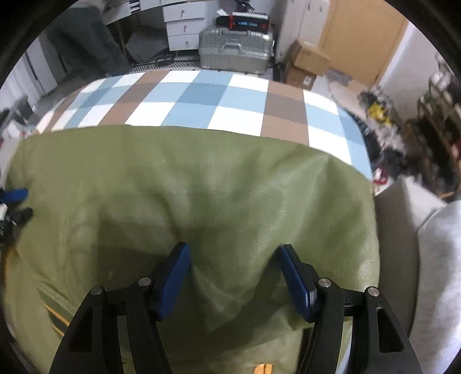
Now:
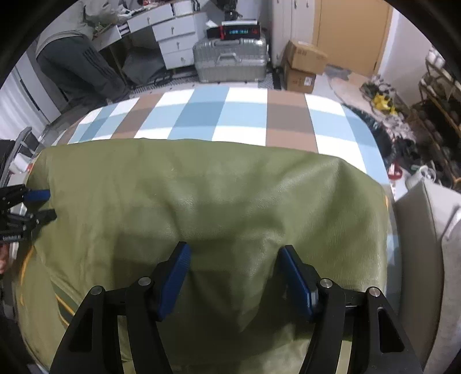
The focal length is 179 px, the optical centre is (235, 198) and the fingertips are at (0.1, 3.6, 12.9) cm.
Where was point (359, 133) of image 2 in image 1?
[349, 132]
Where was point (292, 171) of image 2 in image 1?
[285, 163]
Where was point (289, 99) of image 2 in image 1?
[288, 92]
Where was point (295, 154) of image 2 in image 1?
[287, 146]
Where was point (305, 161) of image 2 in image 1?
[297, 154]
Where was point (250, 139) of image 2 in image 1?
[245, 129]
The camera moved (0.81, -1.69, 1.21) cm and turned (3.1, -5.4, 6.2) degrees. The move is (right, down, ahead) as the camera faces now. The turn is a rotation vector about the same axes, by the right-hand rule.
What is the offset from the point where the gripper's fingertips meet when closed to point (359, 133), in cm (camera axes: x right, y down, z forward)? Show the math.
In image 1: (349, 132)
Lens distortion: too large to triangulate
Depth: about 19.2 cm
Right of the camera: about 17.2 cm
Down from the camera: about -9.0 cm
Offset = (right, down, depth) - fingertips = (17.2, -9.0, 19.2) - (0.1, 3.6, 12.9) = (17.1, -12.6, 6.3) cm
Would closing now pinch that exact spot? no
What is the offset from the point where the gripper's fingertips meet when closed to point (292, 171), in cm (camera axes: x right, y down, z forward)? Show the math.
In image 1: (285, 163)
Lens distortion: too large to triangulate
Depth: about 13.4 cm
Right of the camera: about 4.4 cm
Down from the camera: about -2.1 cm
Offset = (right, down, depth) - fingertips = (4.4, -2.1, 13.4) - (0.1, 3.6, 12.9) = (4.3, -5.7, 0.5) cm
Would closing now pinch that exact spot? no
